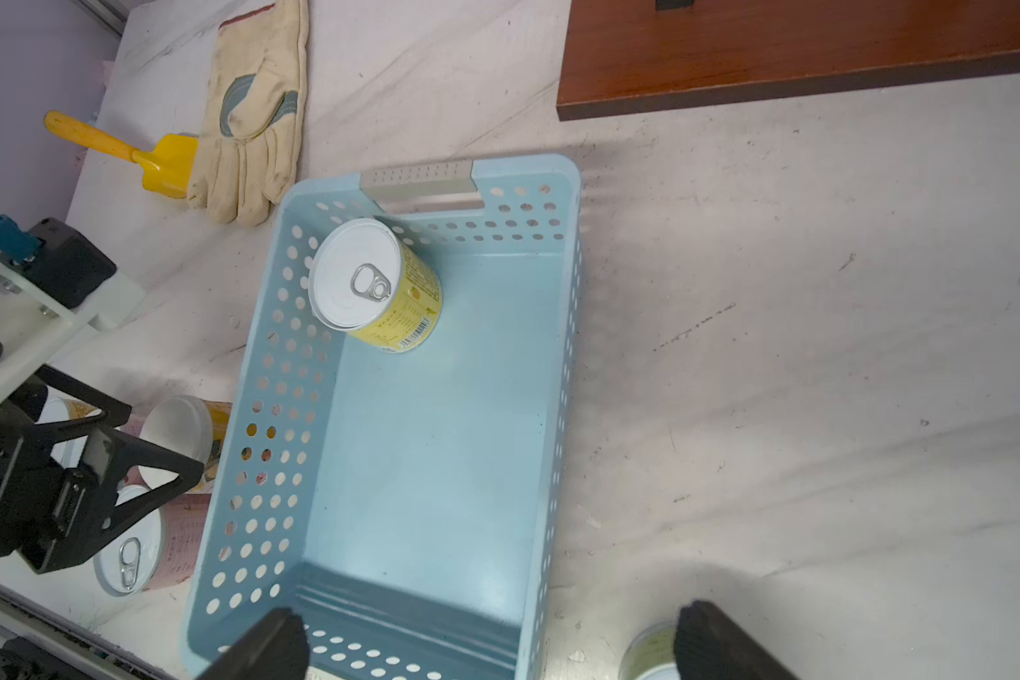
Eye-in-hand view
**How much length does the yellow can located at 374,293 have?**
That's around 9.5cm.

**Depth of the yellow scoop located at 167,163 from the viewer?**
Roughly 49.4cm.

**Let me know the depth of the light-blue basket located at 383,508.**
32.2cm, roughly.

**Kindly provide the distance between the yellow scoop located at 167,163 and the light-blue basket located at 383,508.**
approx 46.1cm

